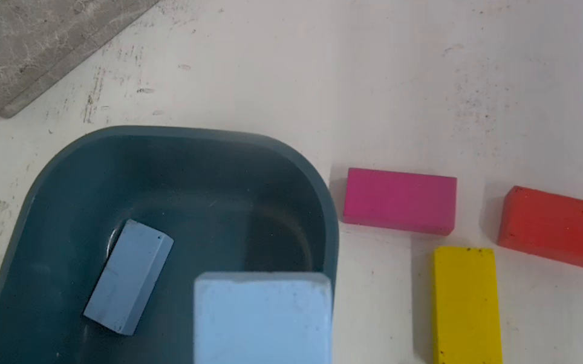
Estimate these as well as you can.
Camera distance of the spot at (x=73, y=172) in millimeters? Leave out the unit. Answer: 234
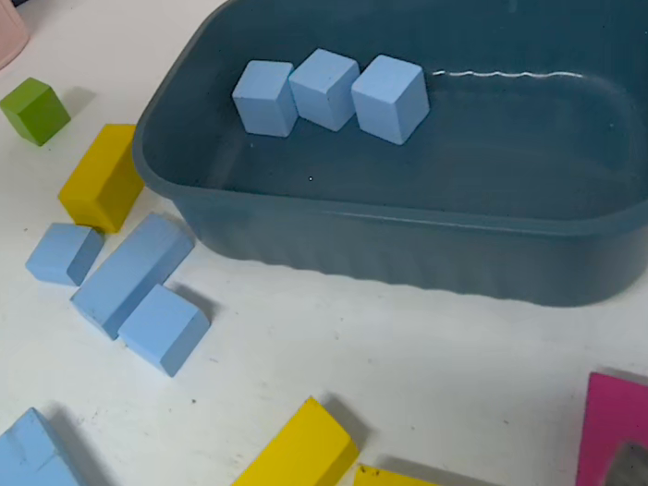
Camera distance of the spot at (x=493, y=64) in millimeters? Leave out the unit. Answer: 364
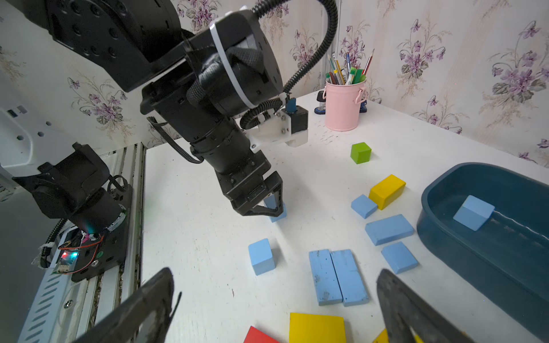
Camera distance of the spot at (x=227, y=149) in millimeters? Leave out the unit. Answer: 221
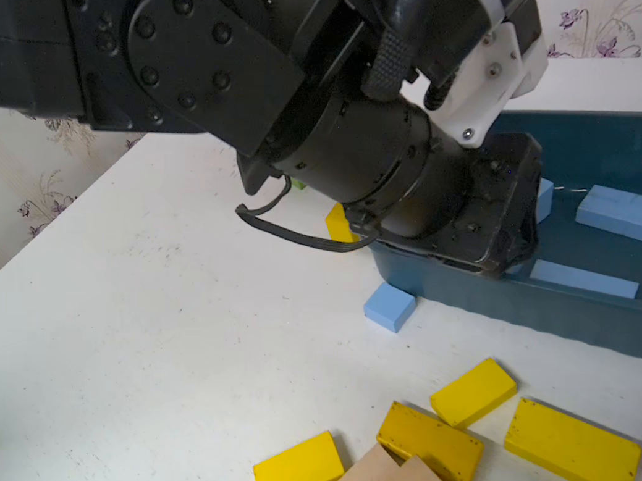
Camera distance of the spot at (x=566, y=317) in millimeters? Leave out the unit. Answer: 292
